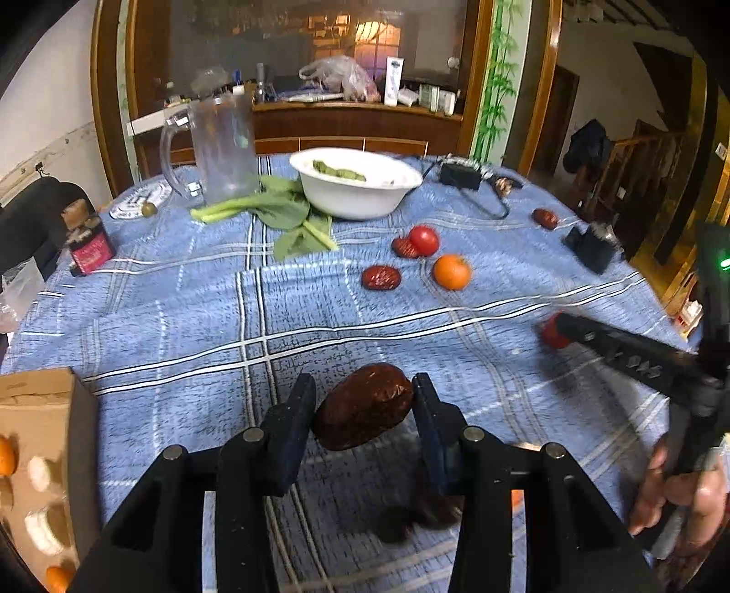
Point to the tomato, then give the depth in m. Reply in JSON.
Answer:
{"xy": [549, 333], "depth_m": 0.196}

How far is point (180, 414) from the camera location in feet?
0.454

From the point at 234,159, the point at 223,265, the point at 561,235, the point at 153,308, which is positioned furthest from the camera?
the point at 561,235

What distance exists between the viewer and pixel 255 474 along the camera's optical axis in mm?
64

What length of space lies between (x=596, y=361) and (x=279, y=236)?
0.334m

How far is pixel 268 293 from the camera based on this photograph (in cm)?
21.4

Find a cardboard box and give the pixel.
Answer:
(40,411)

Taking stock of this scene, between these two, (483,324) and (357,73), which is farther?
(357,73)

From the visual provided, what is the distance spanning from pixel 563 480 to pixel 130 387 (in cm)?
23.9

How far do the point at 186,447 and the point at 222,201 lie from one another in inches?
11.29

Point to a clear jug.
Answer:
[218,150]

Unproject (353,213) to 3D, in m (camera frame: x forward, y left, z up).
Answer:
(0.285, 0.011, 0.099)

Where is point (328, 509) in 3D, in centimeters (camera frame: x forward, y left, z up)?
(11.5, 1.8, -10.2)

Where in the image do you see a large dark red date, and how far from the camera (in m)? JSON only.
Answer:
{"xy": [365, 413], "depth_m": 0.103}

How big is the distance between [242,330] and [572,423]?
253mm

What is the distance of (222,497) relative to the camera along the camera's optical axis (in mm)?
50

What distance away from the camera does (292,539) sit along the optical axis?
0.330ft

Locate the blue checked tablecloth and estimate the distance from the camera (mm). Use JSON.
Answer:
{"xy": [182, 309], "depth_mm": 194}

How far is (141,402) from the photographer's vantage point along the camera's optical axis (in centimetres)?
13.7

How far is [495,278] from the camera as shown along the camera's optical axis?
0.847ft

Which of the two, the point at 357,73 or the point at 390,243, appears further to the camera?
the point at 357,73

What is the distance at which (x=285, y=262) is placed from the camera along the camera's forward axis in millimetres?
217
